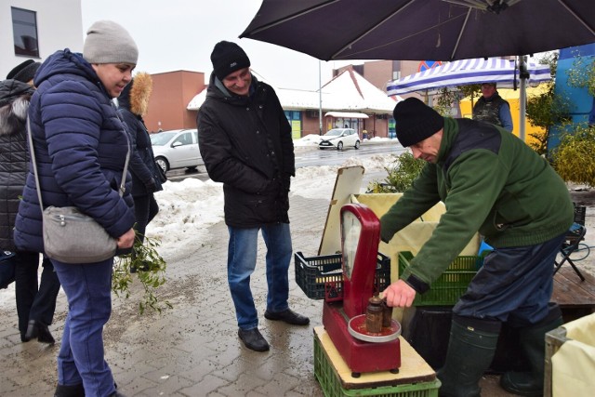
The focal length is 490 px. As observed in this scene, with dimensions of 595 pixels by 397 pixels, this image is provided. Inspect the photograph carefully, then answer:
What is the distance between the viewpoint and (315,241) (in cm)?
670

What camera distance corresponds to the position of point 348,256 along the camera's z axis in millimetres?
2699

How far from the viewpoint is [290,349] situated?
3535 millimetres

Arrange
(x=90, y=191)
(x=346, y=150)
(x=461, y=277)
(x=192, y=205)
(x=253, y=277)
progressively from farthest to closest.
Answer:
(x=346, y=150) → (x=192, y=205) → (x=253, y=277) → (x=461, y=277) → (x=90, y=191)

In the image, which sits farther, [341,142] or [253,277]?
[341,142]

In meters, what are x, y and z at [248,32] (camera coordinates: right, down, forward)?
(-0.33, -1.12, 3.27)

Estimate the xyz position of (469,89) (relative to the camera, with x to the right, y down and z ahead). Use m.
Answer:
(3.24, -2.04, 9.12)

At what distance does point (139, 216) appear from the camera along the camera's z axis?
16.5ft

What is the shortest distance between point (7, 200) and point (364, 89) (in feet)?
166

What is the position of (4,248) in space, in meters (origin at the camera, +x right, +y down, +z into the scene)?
(-2.04, 0.35, 3.38)

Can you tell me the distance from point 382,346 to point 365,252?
461 millimetres

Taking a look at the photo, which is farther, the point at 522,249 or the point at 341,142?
the point at 341,142

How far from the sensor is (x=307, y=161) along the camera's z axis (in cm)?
2250

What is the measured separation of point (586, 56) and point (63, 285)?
9.03 meters

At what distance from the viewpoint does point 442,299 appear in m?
3.12

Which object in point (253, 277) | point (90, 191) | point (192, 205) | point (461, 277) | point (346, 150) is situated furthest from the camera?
point (346, 150)

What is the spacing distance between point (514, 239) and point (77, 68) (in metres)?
2.37

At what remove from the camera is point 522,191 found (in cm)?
244

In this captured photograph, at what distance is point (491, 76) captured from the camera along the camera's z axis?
7.36 meters

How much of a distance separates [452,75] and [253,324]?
5.87 m

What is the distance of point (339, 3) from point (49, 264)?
9.03ft

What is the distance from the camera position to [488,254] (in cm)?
285

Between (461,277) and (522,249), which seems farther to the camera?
(461,277)
